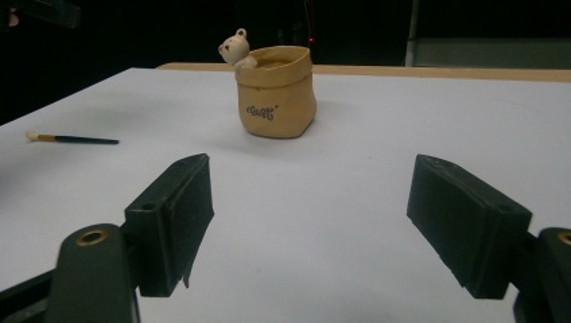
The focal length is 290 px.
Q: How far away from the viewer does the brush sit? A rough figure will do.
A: 384 millimetres
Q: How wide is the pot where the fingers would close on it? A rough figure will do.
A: 74 millimetres
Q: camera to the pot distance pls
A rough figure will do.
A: 275 millimetres
